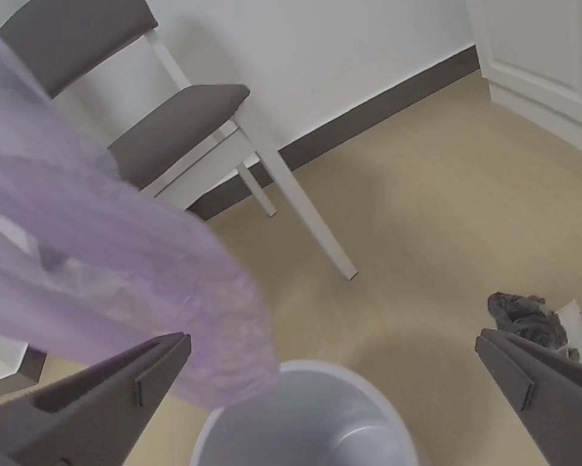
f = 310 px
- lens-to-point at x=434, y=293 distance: 0.53 m
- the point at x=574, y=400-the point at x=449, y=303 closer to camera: the point at x=574, y=400
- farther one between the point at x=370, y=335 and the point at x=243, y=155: the point at x=370, y=335
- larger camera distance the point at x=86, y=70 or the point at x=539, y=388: the point at x=86, y=70
